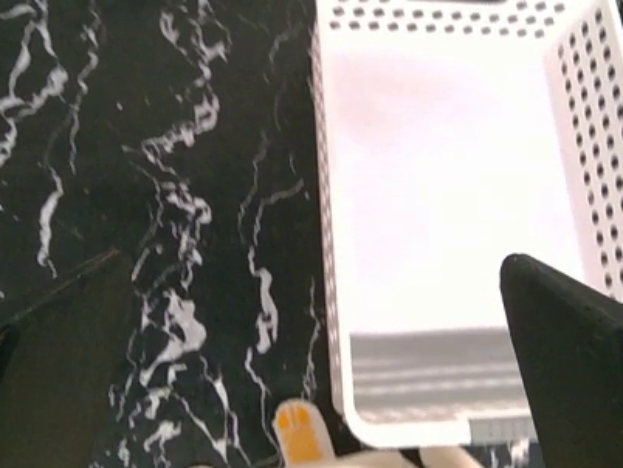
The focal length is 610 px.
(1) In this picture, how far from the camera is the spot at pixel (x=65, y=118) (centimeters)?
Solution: 41.3cm.
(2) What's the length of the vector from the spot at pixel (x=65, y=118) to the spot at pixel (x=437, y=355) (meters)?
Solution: 0.298m.
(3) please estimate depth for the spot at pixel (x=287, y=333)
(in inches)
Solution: 15.6in.
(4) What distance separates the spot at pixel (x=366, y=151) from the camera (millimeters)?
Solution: 433mm.
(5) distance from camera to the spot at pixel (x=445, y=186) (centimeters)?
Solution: 43.6cm.
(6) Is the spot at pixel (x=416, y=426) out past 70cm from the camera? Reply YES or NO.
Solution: NO.
